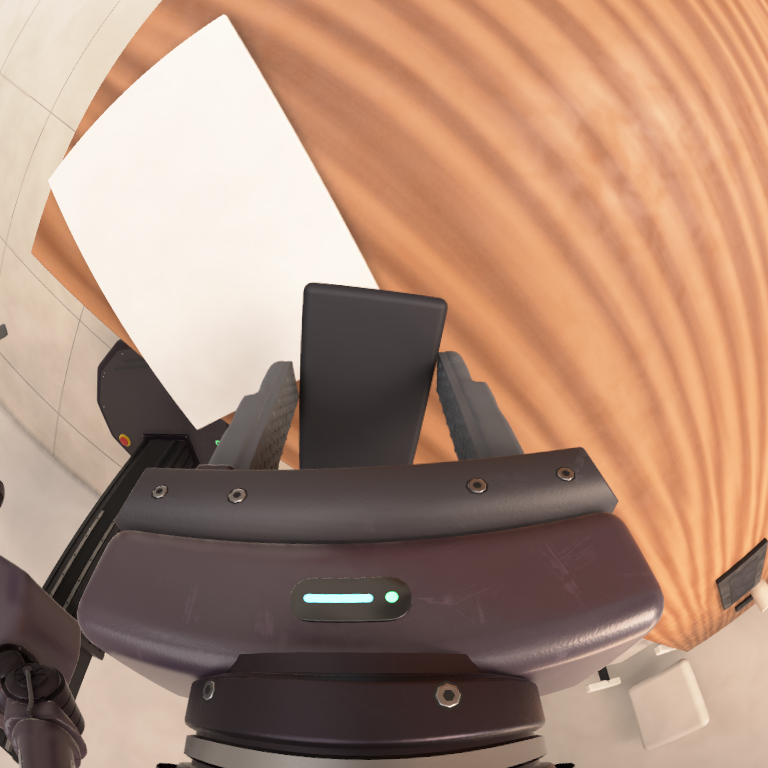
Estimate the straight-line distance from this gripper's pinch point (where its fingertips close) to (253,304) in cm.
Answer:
14.6

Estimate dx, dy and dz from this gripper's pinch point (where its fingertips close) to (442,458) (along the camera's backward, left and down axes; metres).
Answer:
(-0.178, -0.065, 0.077)

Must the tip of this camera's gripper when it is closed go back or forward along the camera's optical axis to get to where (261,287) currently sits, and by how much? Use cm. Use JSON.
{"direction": "forward", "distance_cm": 9.1}

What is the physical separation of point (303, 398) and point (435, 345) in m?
0.064

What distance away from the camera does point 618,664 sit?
1604mm

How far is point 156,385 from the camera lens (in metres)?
0.860

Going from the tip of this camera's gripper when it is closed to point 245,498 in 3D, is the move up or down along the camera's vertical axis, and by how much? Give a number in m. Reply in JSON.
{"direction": "down", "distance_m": 0.028}

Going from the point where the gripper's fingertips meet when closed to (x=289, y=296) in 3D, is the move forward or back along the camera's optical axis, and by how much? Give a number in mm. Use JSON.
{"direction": "forward", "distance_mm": 94}

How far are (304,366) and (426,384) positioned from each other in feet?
0.178

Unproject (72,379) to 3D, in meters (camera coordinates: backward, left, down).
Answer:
(-1.146, 1.346, -0.019)

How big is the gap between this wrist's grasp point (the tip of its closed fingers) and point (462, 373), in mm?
46

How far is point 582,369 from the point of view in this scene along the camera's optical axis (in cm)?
29.5

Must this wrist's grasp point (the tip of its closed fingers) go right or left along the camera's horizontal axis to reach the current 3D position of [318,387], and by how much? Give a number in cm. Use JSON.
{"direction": "left", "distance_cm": 2.1}

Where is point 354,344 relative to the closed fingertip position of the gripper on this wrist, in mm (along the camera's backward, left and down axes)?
(14, 4, -12)

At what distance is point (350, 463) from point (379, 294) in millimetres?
88

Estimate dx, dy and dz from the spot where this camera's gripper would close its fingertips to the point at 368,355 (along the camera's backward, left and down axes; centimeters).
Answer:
(1.2, -0.2, -0.8)

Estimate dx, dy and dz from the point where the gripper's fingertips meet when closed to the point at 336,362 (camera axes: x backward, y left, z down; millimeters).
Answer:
(11, 12, -5)

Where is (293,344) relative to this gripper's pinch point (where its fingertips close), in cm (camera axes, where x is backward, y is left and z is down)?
(-11.3, 6.3, -2.7)

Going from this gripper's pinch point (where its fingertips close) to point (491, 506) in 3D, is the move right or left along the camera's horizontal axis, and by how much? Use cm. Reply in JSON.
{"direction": "right", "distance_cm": 2.9}

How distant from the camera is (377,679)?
0.032 m
